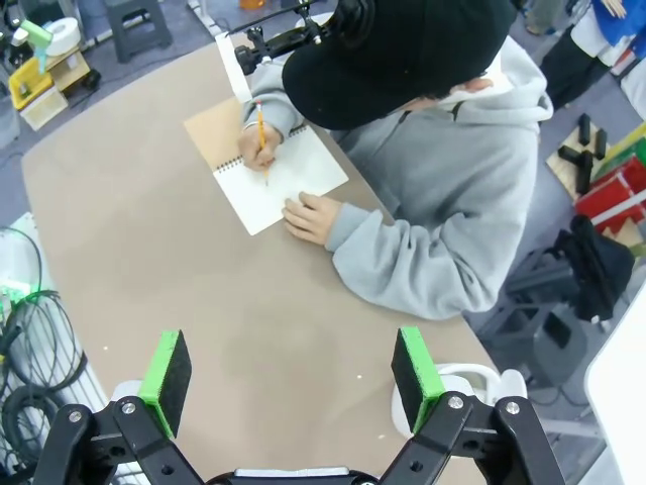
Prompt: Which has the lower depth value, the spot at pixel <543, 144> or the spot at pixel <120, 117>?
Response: spot at pixel <120, 117>

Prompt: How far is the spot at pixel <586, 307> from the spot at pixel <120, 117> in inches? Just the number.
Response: 64.7

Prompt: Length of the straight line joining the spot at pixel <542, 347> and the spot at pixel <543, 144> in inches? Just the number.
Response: 56.9

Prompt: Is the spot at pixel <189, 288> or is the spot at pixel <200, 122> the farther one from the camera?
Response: spot at pixel <200, 122>

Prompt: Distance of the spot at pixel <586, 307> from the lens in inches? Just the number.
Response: 46.5

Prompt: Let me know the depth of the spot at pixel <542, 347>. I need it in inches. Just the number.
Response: 44.9

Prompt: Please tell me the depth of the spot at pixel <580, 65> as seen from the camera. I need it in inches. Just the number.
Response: 47.4

